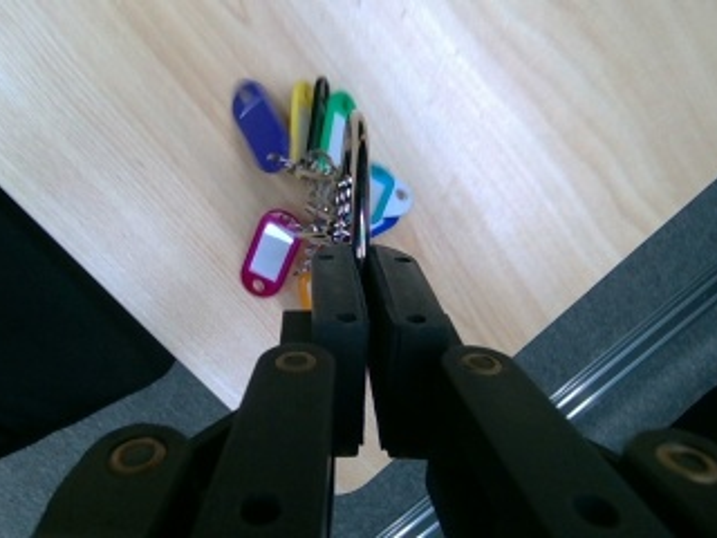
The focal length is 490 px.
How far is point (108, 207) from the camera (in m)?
0.231
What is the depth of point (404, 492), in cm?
110.5
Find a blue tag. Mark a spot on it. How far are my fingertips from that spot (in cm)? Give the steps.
Where the fingertips would meet: pixel (358, 297), depth ≈ 11.2 cm
Blue tag: pixel (258, 119), depth ≈ 22.3 cm
Forward = object depth − fingertip depth = 22.3 − 11.2 = 11.1 cm
Right of the fingertips ≈ -3.7 cm
Down from the fingertips ≈ -7.5 cm
Total distance = √(forward² + right² + down²) = √(11.1² + (-3.7)² + (-7.5)²) = 13.9 cm
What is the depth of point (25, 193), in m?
0.223
